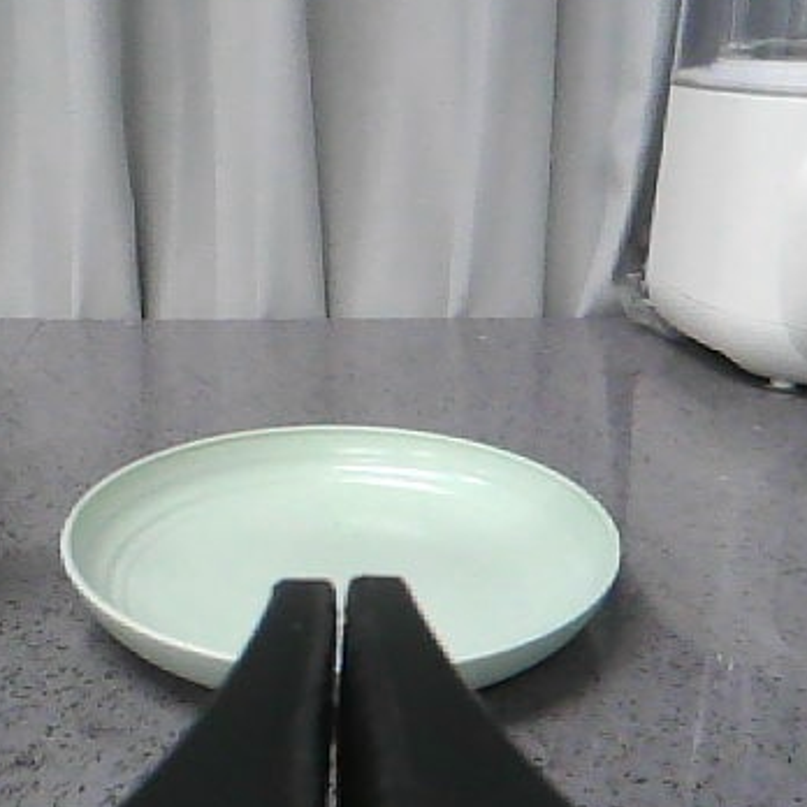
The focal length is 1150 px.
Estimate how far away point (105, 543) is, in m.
0.41
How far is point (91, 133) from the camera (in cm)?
73.4
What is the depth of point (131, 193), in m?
0.76
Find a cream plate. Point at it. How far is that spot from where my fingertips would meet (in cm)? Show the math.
Where the fingertips would meet: pixel (343, 663), depth ≈ 12.0 cm
Cream plate: pixel (175, 548), depth ≈ 42.6 cm
Forward = object depth − fingertip depth = 42.6 − 12.0 = 30.6 cm
Right of the fingertips ≈ -6.2 cm
Down from the fingertips ≈ 3.4 cm
Straight-line distance = √(forward² + right² + down²) = √(30.6² + (-6.2)² + 3.4²) = 31.4 cm
